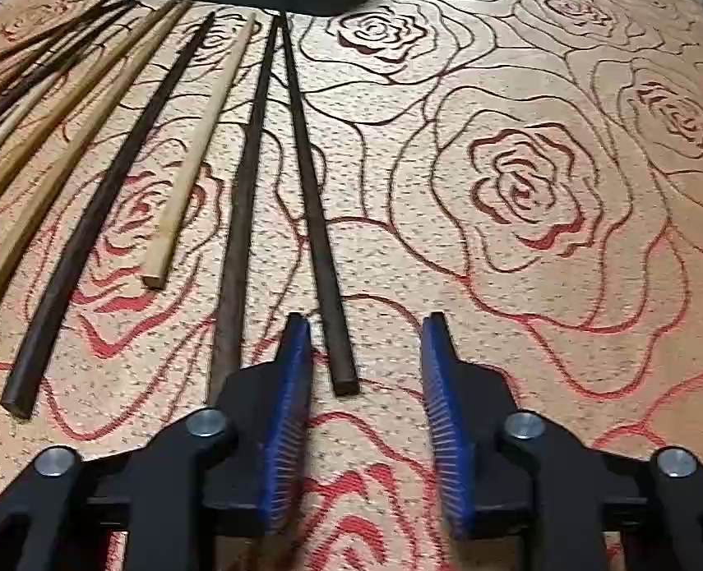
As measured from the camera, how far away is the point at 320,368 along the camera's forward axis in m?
0.131

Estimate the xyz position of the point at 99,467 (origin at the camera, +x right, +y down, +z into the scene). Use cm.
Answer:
(-4.3, 3.3, 7.5)

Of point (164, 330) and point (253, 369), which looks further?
point (164, 330)

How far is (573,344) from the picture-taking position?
136 mm

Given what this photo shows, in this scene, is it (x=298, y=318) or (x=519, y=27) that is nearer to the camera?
(x=298, y=318)

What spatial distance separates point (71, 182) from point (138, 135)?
34 millimetres

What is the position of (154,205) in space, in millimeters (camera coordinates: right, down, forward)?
(-69, -26, 166)

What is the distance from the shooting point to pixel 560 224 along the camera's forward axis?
0.545 ft

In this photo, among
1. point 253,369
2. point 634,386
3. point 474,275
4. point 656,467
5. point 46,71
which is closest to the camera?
point 656,467

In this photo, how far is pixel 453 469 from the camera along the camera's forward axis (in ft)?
0.269

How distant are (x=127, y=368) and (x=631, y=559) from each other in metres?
0.125

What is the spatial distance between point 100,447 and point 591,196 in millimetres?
183

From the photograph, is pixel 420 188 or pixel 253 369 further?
pixel 420 188

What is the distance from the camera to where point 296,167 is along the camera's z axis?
0.591 ft

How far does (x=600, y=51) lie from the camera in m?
0.263

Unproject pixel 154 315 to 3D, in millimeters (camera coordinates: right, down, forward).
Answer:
(-56, 10, 138)

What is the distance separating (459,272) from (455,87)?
114mm

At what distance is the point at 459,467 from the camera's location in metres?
0.079

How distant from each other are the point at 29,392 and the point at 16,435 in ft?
0.043

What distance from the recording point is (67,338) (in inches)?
5.16

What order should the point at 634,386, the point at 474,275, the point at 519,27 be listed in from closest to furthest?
the point at 634,386 → the point at 474,275 → the point at 519,27

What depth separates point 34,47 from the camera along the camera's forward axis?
0.251 meters

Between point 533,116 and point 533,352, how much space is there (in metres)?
0.125
